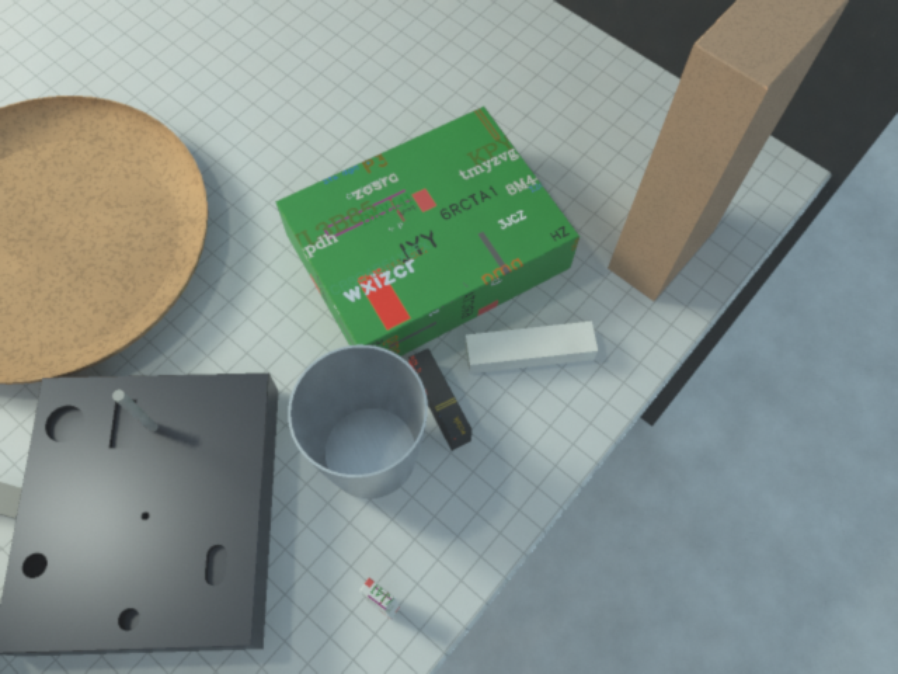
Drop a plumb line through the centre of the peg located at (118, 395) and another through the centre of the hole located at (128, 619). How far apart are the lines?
Around 113 mm
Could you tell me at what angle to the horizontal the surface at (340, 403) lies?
Around 84 deg
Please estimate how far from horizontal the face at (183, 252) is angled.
Around 22 deg
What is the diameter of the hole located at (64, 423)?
Around 24 mm
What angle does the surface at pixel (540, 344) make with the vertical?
Around 90 deg
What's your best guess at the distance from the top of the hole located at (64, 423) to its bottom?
Around 7 mm
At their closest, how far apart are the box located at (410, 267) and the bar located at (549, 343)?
Around 14 mm
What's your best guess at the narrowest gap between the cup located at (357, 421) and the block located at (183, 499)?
Around 29 mm
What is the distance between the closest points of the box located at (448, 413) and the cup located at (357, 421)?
Around 15 mm
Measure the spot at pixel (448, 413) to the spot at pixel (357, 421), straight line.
Around 64 mm
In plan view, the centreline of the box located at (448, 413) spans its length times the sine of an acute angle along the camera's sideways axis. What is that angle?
Around 28 deg
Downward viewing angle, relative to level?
Around 66 deg
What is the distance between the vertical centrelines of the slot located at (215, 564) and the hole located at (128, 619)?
Around 54 mm
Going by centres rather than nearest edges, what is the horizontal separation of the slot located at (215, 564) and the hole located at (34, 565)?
Around 104 mm
